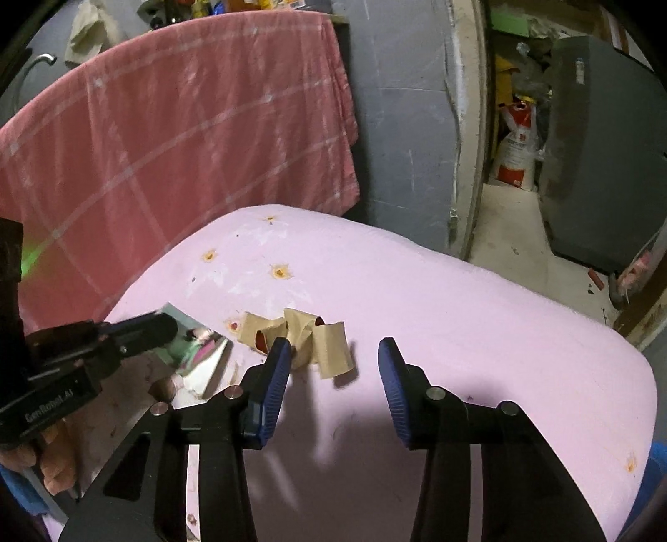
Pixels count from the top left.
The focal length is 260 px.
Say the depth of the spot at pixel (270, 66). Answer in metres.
approximately 0.251 m
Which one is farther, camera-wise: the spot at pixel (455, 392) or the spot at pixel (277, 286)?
the spot at pixel (277, 286)
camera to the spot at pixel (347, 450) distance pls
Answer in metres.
approximately 0.099 m
